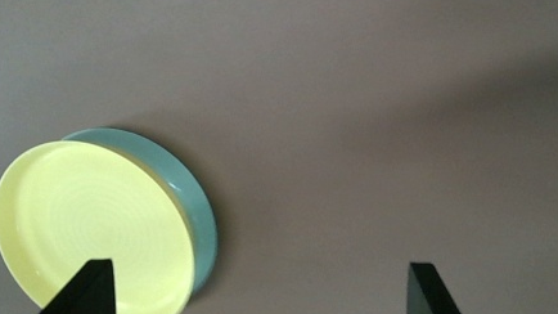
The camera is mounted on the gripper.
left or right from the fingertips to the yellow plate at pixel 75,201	left
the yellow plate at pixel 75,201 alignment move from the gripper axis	left: 17.7 centimetres; down: 6.0 centimetres
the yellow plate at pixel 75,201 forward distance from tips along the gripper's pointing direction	25.0 centimetres
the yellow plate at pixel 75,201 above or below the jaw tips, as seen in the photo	above
